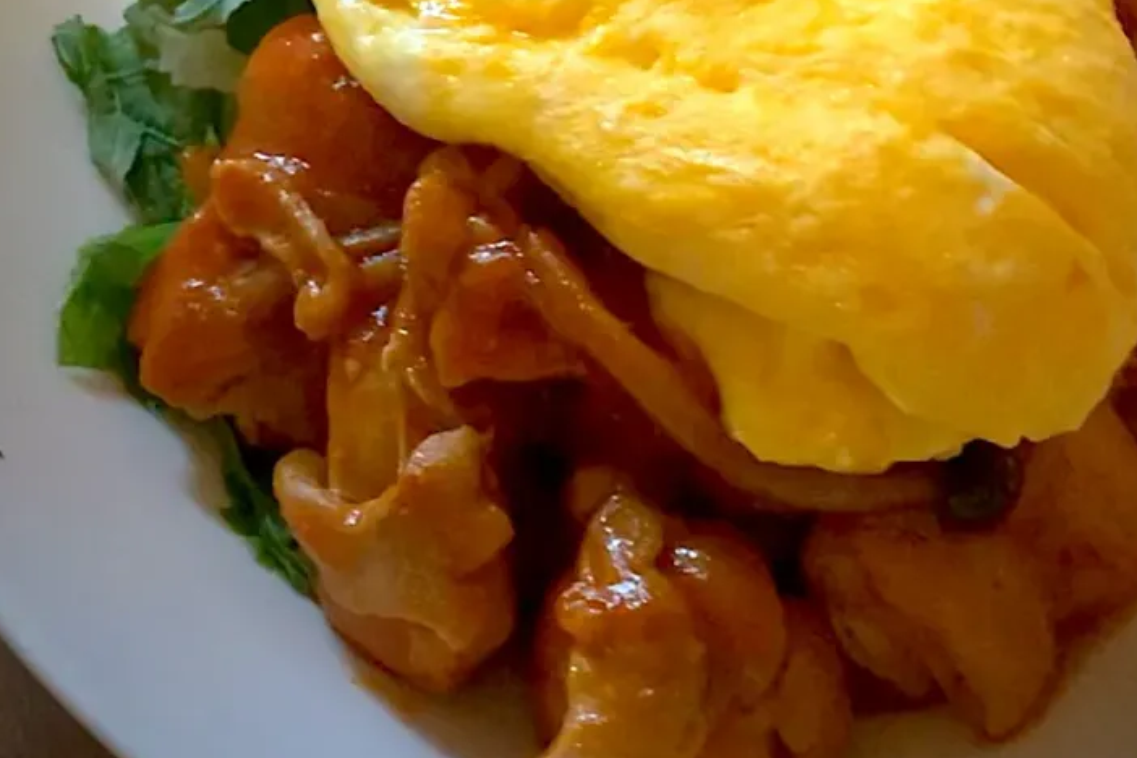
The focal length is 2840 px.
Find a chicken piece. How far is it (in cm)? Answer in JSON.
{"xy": [279, 246], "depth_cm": 33.0}
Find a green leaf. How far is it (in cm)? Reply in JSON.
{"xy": [136, 115], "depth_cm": 35.8}
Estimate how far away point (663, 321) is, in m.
0.323
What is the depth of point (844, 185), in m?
0.311
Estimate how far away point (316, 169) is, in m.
0.336
